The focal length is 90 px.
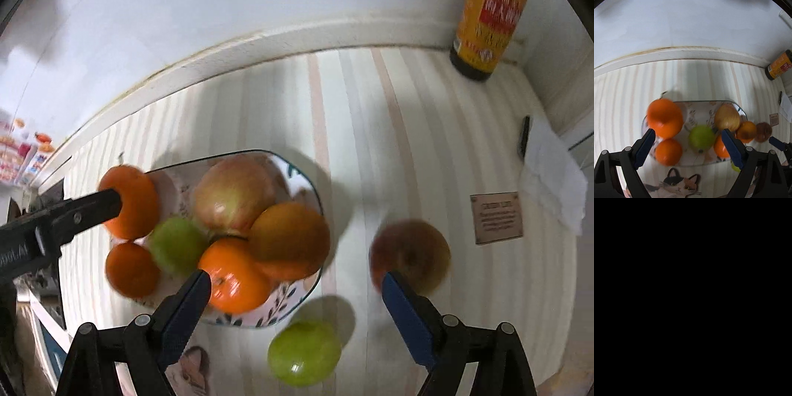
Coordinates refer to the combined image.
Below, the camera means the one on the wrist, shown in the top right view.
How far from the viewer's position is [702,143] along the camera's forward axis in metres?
0.179

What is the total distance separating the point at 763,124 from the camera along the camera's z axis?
21.2cm

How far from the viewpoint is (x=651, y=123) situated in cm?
16.4

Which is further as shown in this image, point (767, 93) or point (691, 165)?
point (767, 93)

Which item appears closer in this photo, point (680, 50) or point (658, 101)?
point (658, 101)

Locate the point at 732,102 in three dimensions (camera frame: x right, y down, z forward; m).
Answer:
(0.111, 0.008, 0.246)

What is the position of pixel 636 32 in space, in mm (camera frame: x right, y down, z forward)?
(-140, -176, 162)

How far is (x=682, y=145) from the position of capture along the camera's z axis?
0.712ft

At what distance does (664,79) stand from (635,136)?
0.630 feet

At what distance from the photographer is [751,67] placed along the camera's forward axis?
1.049 ft

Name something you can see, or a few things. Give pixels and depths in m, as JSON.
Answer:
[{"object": "plate", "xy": [699, 106], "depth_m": 0.244}]

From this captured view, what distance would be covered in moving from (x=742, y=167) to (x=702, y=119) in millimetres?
187

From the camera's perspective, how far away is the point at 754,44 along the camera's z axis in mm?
233

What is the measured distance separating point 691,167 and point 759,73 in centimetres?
43.3

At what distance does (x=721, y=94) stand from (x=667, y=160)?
0.227 m

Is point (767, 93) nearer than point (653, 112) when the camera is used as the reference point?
No

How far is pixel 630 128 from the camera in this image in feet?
0.721

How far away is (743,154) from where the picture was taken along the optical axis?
6.4 cm
